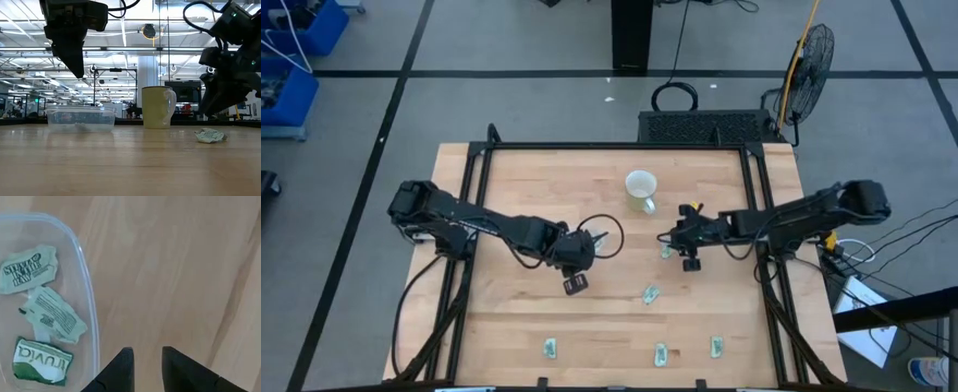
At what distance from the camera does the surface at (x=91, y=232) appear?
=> 8.3 inches.
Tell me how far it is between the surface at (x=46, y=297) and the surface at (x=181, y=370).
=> 5.9 inches.
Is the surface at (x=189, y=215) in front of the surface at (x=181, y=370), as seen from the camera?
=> No.
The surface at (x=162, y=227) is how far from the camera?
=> 8.5 inches.
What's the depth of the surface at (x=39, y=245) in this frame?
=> 8.1 inches.
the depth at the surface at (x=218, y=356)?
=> 8.3 inches.
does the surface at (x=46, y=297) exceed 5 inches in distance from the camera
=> Yes.
